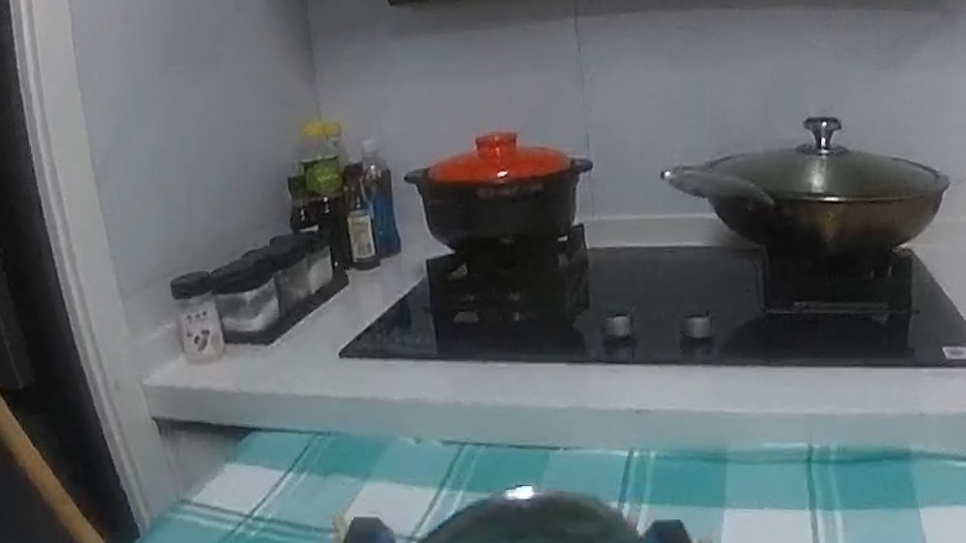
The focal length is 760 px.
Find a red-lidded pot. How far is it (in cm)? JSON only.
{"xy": [502, 192], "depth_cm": 92.5}
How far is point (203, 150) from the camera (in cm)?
99.5
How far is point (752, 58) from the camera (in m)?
1.09
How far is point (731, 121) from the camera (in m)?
1.14
